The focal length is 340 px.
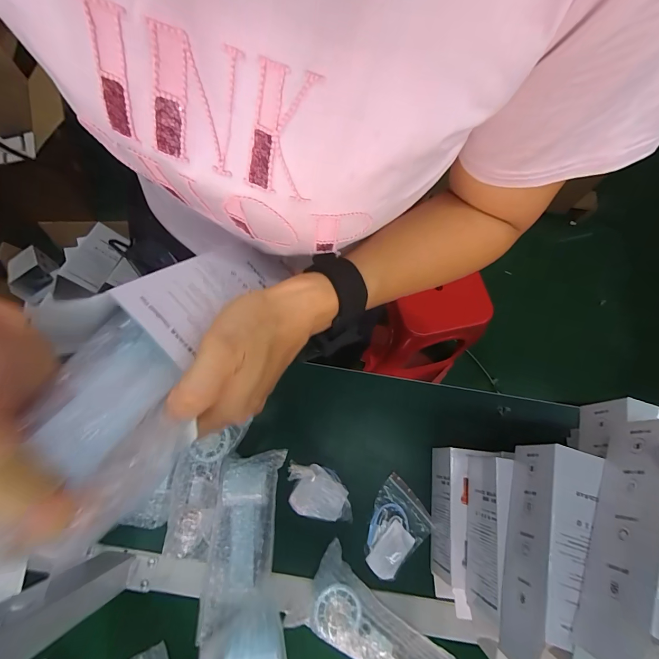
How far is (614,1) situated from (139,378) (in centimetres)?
28.2

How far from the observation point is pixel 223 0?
0.466 feet

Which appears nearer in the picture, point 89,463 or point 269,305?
point 89,463

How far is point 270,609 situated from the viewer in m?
0.365

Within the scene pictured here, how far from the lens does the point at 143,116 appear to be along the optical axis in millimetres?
166

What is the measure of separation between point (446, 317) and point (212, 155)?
0.846m

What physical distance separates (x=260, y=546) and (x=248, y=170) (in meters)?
0.437

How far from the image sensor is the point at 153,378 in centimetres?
20.1

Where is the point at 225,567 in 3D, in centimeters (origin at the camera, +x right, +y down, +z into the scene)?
(-12.3, 28.1, 40.0)

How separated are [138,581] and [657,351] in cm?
222.3

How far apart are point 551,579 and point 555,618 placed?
27mm

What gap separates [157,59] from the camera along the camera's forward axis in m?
0.152

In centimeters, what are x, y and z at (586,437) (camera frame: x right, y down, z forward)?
(29.9, 12.6, 39.4)

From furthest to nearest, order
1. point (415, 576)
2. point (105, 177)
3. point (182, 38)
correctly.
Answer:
point (105, 177)
point (415, 576)
point (182, 38)

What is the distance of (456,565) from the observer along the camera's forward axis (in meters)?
0.414

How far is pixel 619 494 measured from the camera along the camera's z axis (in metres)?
0.298

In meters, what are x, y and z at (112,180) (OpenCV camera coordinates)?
(-0.943, -0.647, 1.466)

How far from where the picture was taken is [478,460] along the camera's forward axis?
0.459 metres

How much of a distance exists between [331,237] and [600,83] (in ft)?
0.515

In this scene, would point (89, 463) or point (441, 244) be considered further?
point (441, 244)

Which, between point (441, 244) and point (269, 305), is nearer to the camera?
point (269, 305)

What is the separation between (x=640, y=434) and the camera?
0.305 m

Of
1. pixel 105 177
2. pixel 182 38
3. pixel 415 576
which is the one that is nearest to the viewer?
pixel 182 38
